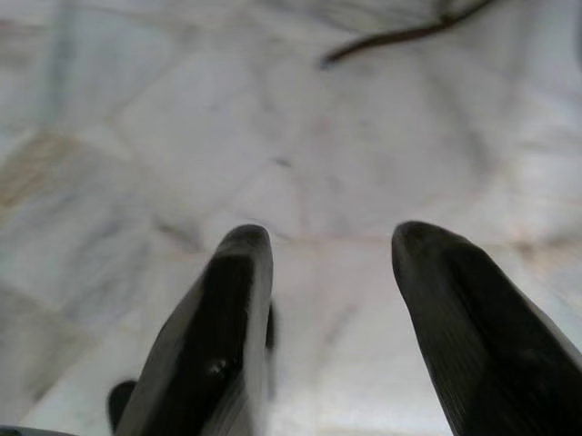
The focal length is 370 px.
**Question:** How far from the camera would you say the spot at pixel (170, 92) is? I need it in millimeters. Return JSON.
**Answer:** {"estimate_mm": 847}

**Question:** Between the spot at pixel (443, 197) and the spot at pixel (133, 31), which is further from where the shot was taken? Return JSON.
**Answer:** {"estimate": "spot at pixel (133, 31)"}

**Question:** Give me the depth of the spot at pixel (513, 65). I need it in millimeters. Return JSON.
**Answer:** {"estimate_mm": 820}

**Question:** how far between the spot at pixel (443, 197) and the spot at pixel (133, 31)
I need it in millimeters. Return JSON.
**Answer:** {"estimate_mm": 822}

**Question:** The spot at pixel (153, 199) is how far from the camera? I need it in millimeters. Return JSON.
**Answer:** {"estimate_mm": 810}

